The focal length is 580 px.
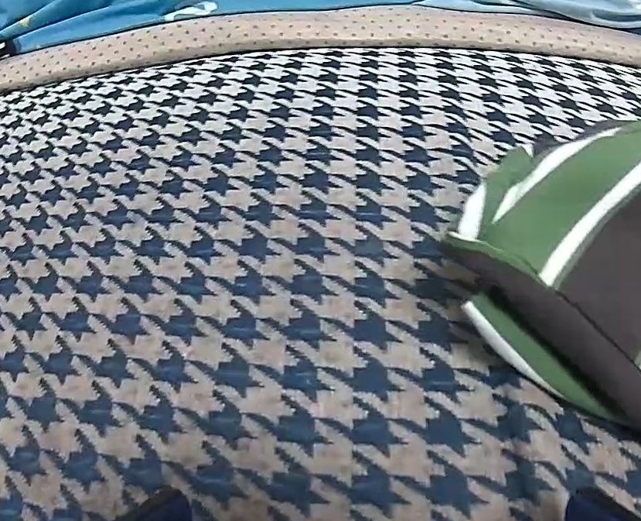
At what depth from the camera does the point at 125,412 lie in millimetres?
193

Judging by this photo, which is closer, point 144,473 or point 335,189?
point 144,473

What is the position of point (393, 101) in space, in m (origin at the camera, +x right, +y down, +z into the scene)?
(0.041, -0.094, 0.331)

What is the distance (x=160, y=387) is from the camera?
20.1 cm

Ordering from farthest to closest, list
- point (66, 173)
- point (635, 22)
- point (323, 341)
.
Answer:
point (635, 22), point (66, 173), point (323, 341)

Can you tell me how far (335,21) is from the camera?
1.326ft

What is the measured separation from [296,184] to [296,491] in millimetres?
155

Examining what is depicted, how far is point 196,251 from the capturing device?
0.255 m

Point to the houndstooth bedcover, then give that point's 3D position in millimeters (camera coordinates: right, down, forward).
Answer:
(180, 307), at (-57, 18, 231)

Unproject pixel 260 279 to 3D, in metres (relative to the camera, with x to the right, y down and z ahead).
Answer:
(-0.025, 0.007, 0.240)

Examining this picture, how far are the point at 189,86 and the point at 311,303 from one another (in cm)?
21.3

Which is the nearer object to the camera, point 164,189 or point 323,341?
point 323,341

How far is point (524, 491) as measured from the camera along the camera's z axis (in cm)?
15.9

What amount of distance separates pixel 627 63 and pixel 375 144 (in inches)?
9.38

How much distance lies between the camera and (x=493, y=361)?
20.1 cm

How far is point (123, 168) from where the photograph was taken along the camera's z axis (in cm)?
30.6

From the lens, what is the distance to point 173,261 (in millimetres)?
251

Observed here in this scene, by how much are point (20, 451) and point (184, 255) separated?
0.111 meters
